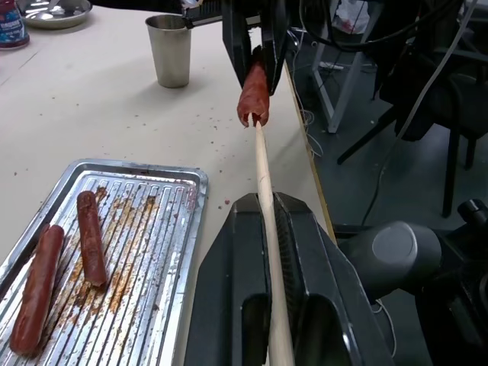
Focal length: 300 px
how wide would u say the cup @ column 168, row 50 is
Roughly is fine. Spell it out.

five centimetres

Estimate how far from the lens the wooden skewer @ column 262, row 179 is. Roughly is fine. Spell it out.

eleven centimetres

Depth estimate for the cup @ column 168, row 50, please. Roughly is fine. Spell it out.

forty-one centimetres

